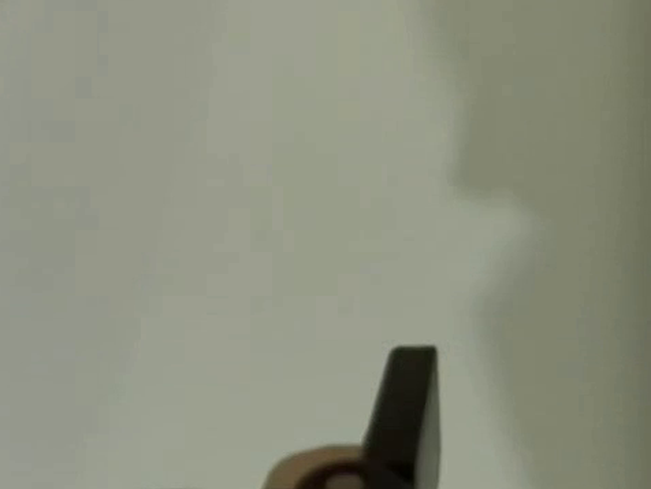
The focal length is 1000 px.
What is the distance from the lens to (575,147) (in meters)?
0.288

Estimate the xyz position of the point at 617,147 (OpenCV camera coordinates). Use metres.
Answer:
(0.084, -0.028, 0.281)

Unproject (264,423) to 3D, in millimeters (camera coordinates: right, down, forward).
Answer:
(-17, 52, 301)

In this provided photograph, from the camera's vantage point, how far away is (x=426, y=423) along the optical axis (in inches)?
5.29

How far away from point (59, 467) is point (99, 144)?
0.455 feet

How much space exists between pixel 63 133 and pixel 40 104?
0.105 ft

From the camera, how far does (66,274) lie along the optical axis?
392 mm

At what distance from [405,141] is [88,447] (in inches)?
5.52

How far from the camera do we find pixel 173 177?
38.4 cm

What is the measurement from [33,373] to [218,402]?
0.293ft

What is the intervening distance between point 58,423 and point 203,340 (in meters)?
0.060

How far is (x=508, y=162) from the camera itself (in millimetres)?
299

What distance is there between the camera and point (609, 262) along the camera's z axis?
0.264m

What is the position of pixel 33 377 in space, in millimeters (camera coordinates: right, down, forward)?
(-98, 46, 372)

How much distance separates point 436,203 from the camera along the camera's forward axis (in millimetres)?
305

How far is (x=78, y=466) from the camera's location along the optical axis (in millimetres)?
337

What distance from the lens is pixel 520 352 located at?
0.872 feet
